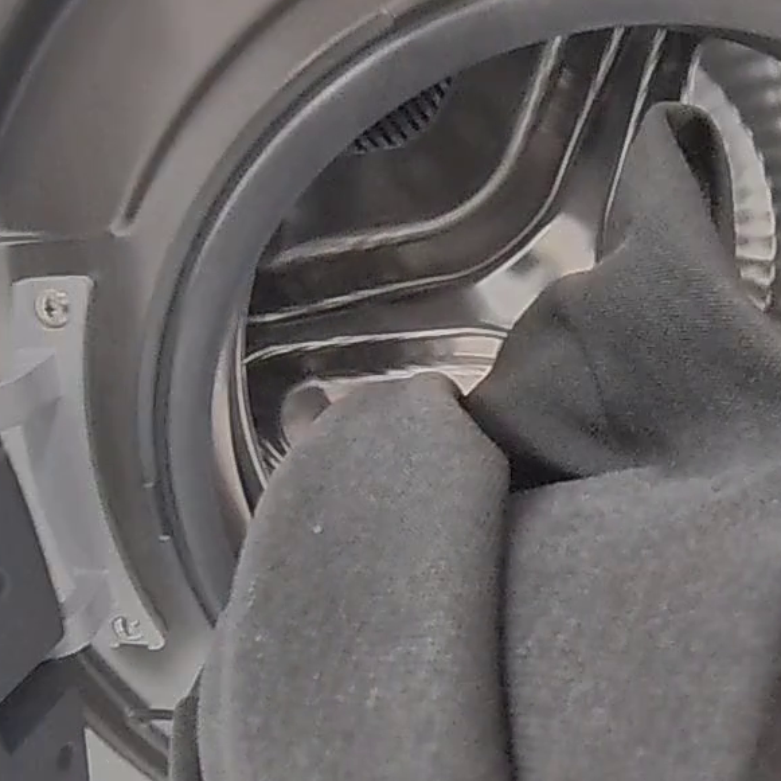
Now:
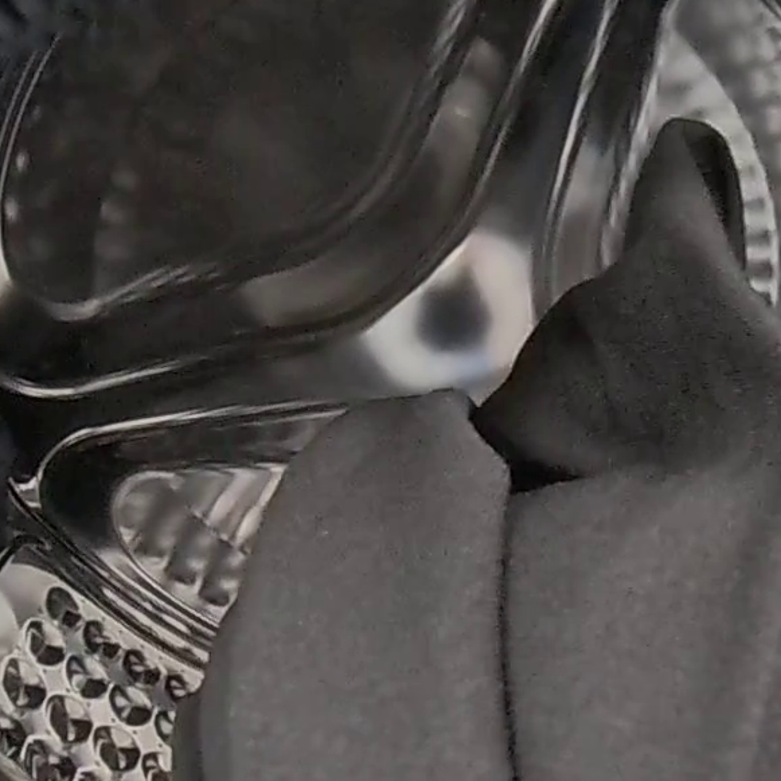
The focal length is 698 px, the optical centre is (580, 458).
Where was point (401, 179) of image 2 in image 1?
[510, 174]
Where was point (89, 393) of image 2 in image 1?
[278, 320]
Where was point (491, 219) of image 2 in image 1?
[569, 204]
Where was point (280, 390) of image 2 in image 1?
[417, 323]
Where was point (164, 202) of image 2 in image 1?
[338, 187]
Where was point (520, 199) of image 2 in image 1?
[589, 188]
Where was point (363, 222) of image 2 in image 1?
[483, 204]
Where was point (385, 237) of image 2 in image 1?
[497, 215]
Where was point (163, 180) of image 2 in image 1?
[337, 172]
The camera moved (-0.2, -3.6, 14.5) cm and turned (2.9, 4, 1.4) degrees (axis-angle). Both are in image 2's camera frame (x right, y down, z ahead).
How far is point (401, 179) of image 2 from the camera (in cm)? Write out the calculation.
Match in image 1: (510, 174)
Lens distortion: too large to triangulate
Depth by eye ~ 29.3 cm
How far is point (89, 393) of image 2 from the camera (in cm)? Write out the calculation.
Match in image 1: (278, 320)
Lens distortion: too large to triangulate
Depth by eye ~ 30.4 cm
